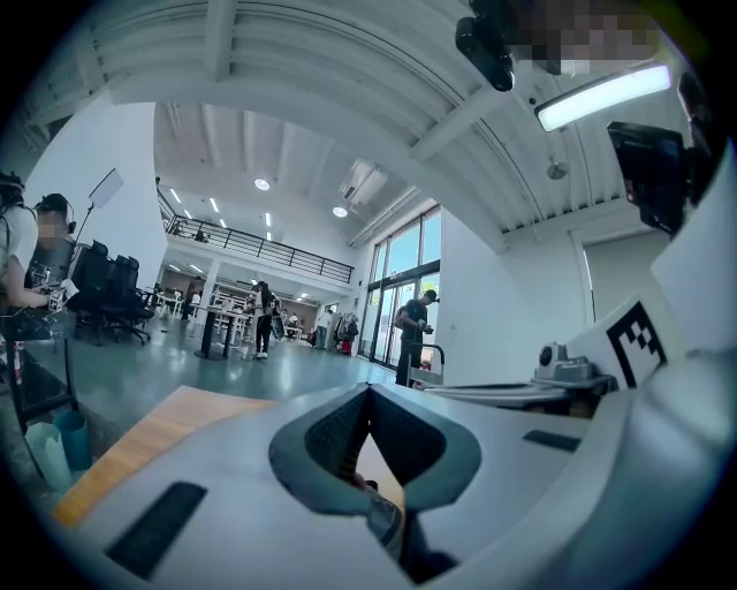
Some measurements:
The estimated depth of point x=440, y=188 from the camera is 1.57 m.
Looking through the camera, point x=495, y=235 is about 2.12 m away.
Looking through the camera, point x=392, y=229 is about 5.55 m away.
